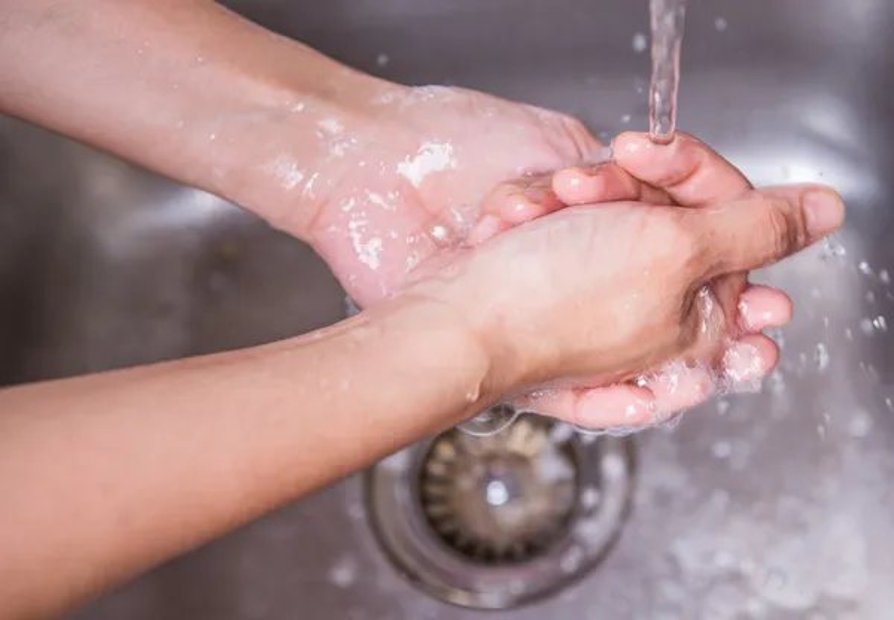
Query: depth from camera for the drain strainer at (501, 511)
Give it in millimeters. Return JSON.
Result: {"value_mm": 639}
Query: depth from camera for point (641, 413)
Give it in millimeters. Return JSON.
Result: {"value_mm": 540}
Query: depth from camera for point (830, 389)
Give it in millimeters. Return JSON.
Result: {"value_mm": 637}
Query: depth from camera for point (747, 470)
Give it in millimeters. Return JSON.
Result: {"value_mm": 628}
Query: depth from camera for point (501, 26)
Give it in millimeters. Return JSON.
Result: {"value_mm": 661}
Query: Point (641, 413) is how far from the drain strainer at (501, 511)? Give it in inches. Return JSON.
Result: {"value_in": 4.7}
